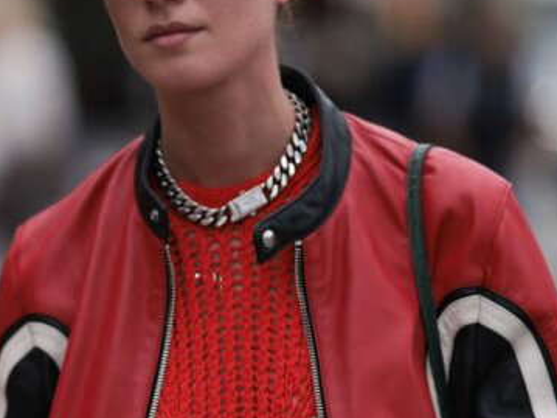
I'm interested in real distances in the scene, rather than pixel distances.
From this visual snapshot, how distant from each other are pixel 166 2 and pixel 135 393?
46cm

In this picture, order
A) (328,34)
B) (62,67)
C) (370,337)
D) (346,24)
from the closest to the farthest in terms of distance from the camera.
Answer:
(370,337)
(62,67)
(328,34)
(346,24)

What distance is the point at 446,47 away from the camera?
18778 millimetres

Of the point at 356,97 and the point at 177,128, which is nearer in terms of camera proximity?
the point at 177,128

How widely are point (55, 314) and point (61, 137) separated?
11763mm

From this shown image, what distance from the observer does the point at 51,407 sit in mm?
3907

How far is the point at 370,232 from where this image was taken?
12.5ft

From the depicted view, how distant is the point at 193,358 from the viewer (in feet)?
12.5

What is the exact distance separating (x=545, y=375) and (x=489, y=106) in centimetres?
1423

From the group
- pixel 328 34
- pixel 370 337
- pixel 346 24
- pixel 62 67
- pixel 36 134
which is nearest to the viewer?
pixel 370 337

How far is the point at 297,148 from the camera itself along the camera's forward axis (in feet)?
13.0

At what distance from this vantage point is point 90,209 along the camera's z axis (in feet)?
13.3

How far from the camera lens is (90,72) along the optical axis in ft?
108

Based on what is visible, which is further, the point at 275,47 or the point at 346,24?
the point at 346,24

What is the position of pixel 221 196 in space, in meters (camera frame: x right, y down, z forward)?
(-0.07, -0.01, 3.91)

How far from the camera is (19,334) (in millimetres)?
3997

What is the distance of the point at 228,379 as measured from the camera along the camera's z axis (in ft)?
12.4

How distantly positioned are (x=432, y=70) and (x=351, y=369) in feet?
48.1

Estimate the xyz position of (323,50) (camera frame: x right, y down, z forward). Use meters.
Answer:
(0.33, -1.16, 23.88)

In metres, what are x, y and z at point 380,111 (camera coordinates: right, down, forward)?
(0.60, -0.57, 19.12)

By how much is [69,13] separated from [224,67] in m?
28.8

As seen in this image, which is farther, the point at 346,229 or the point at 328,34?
the point at 328,34

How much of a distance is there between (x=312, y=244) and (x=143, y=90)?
25130 mm
